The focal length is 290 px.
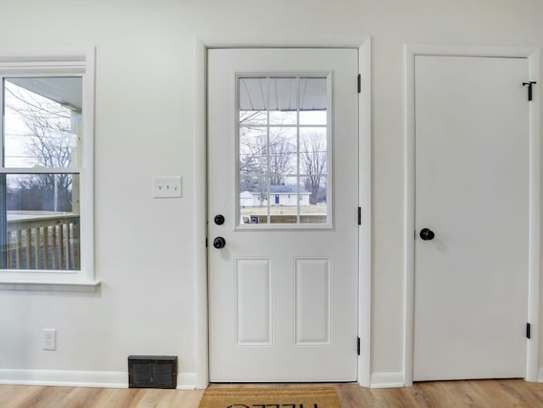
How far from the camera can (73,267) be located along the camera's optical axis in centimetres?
180

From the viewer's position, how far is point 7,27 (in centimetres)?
175

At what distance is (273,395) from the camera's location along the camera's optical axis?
1591 mm

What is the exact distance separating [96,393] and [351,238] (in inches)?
66.8

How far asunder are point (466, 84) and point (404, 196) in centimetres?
74

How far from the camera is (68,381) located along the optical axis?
176 centimetres

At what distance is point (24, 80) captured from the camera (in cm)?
183

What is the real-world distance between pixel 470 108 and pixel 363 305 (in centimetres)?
130

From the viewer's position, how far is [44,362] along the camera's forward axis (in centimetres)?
178

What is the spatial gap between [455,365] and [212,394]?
1425 millimetres

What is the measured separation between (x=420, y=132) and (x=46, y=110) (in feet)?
7.33

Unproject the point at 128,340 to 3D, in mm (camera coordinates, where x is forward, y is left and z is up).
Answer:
(1743, 836, -800)

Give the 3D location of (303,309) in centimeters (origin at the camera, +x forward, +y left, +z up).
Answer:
(170, -19, -62)

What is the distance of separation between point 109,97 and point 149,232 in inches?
31.9

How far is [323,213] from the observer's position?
5.57 ft

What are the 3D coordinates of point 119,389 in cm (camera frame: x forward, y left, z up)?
(172, 87, -107)

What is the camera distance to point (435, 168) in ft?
5.41

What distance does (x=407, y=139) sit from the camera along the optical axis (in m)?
1.64
